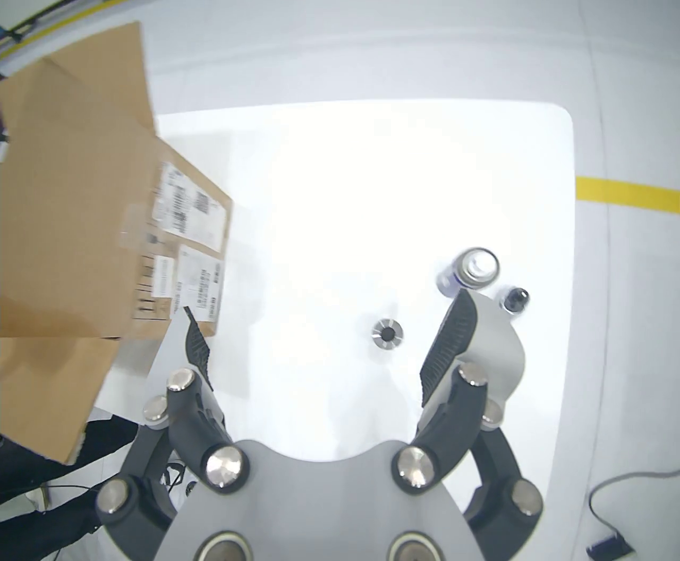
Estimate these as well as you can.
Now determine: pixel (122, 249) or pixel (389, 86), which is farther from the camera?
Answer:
pixel (389, 86)
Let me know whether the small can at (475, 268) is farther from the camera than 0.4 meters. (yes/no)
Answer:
No.
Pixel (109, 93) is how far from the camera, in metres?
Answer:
0.275
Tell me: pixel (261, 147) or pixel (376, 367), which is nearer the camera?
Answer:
pixel (376, 367)
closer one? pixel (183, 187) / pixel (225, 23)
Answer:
pixel (183, 187)
